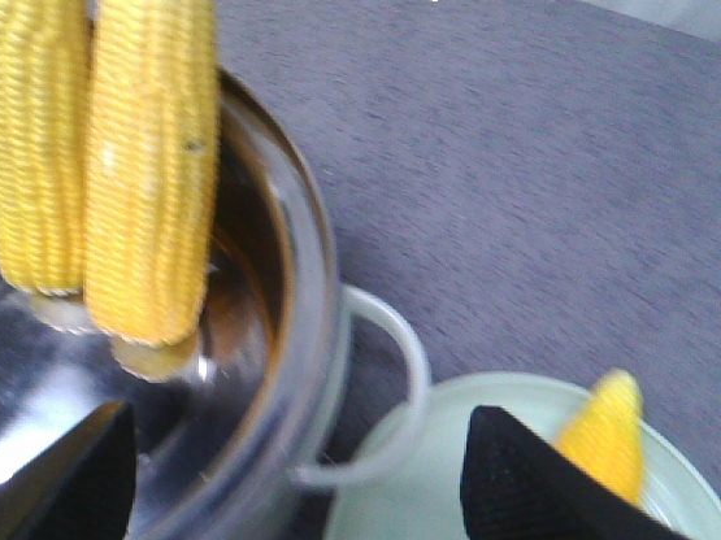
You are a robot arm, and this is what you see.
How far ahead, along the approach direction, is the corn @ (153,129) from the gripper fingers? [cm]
15 cm.
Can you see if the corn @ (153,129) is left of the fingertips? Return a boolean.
True
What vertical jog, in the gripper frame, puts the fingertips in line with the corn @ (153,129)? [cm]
4 cm up.
